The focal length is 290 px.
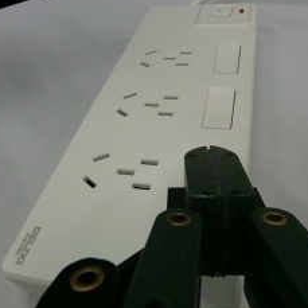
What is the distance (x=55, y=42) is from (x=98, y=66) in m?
0.071

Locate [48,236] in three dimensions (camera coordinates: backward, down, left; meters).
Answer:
(-0.114, 0.031, 0.039)

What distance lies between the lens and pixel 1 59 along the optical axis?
270 mm

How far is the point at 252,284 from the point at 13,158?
15.9 centimetres

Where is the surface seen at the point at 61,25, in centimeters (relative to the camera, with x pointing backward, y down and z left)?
(-30.1, -12.9, 9.2)

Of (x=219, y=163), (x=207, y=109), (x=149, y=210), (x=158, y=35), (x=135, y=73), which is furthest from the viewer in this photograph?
(x=158, y=35)

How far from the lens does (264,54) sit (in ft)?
0.674

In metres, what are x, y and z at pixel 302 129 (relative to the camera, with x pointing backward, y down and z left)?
(-0.152, -0.013, -0.081)

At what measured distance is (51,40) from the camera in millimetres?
280

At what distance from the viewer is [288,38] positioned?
0.213 m

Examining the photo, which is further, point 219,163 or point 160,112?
point 160,112

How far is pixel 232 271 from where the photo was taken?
0.075 meters

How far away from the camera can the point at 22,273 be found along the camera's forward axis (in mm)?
106

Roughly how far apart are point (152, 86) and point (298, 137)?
0.274 feet

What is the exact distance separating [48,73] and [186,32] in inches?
4.55

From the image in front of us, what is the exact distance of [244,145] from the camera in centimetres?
12.3

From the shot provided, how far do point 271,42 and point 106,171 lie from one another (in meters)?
0.167

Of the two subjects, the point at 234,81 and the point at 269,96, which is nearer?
the point at 234,81

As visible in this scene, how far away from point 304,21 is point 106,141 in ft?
0.649

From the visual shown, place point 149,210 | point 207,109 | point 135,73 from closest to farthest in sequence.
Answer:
point 149,210, point 207,109, point 135,73

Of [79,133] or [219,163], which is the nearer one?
[219,163]

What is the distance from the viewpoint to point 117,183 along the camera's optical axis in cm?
12.4

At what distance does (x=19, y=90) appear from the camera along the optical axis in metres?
0.232
